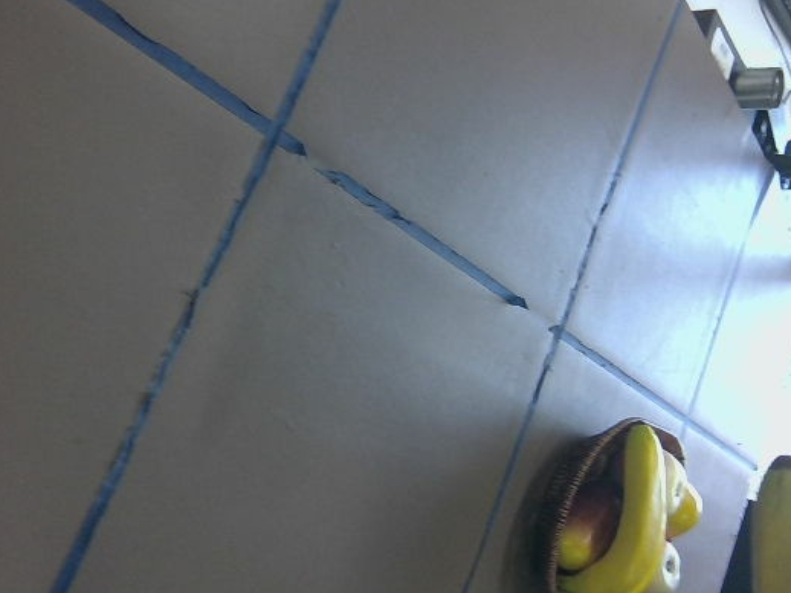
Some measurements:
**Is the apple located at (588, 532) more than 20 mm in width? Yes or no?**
Yes

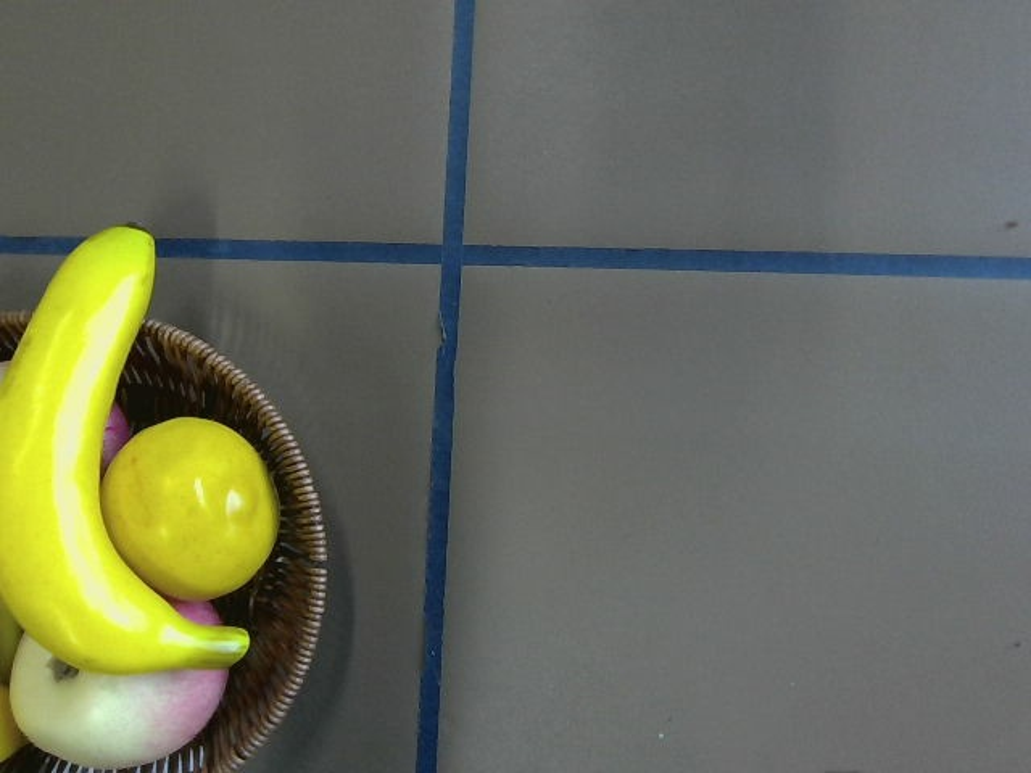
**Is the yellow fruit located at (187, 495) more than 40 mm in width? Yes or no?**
Yes

